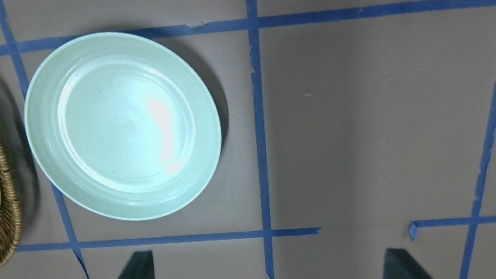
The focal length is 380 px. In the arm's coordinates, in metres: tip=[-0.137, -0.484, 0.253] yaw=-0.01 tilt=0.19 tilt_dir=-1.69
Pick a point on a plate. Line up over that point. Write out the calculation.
Plate: pixel (122, 121)
Spot straight below the gripper: (261, 108)
Gap right in the picture ≈ -0.143 m
Gap up in the picture ≈ -0.010 m
Picture right, in the arm's axes = (cos(yaw), sin(yaw)) = (cos(-0.01), sin(-0.01)) = (1.000, -0.010)
Picture up, in the arm's axes = (-sin(yaw), cos(yaw)) = (0.010, 1.000)
Move = gap right * picture right + gap up * picture up = -0.143 * (1.000, -0.010) + (-0.010) * (0.010, 1.000) = (-0.143, -0.009) m
New position = tip + move = (-0.137, -0.484) + (-0.143, -0.009) = (-0.280, -0.493) m
Distance to move = sqrt((-0.143)^2 + (-0.009)^2) = 0.143 m
Lined up before moving (within 0.02 m)? 0.143 >= 0.02, so no
